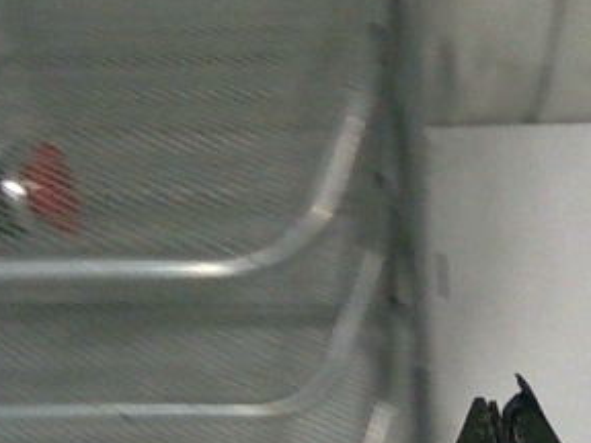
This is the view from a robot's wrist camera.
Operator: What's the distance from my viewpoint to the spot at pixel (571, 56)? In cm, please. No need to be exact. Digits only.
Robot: 49
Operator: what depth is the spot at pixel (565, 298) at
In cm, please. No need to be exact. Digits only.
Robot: 43
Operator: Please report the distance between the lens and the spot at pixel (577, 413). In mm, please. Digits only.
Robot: 367
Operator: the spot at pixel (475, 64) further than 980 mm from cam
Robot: Nope.
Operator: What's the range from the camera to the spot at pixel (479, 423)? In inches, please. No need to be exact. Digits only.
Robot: 3
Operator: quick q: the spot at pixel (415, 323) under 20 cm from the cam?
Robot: Nope.
